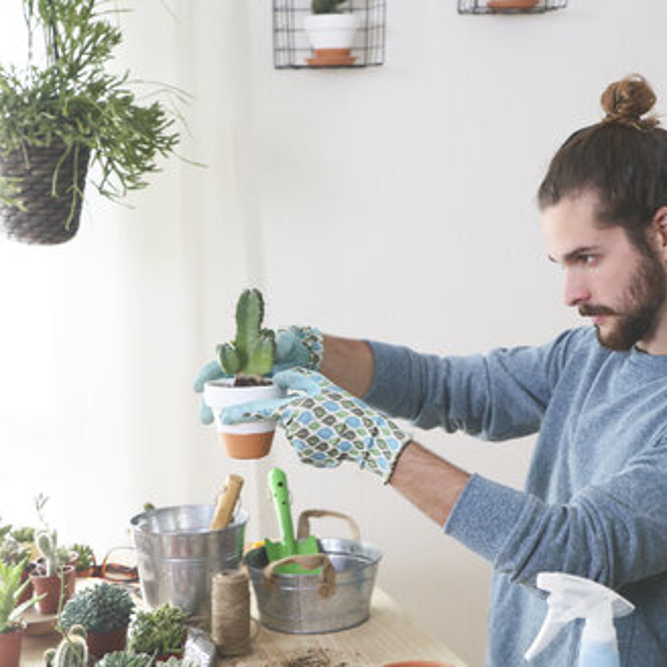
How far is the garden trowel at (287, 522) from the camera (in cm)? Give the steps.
Edge pixels: (285, 472), (278, 572)
Physical size ≈ 15.0 cm
Apparent size = √((285 − 278)² + (572 − 472)²) = 100 px
Focal length ≈ 1200 px
Depth = focal length × physical size / apparent size = 1200 × 15.0 / 100 = 180.0 cm
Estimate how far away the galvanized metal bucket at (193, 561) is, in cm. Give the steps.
Edge pixels: (133, 548), (244, 548)
Physical size ≈ 15.8 cm
Apparent size = 244 − 133 = 111 px
Depth = focal length × physical size / apparent size = 1200 × 15.8 / 111 = 170.8 cm
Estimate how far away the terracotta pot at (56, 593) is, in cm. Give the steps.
Edge pixels: (53, 573), (53, 614)
Physical size ≈ 5.9 cm
Apparent size = 614 − 573 = 41 px
Depth = focal length × physical size / apparent size = 1200 × 5.9 / 41 = 172.7 cm
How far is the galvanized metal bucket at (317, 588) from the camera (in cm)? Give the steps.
Edge pixels: (243, 561), (381, 561)
Physical size ≈ 19.6 cm
Apparent size = 381 − 243 = 138 px
Depth = focal length × physical size / apparent size = 1200 × 19.6 / 138 = 170.4 cm
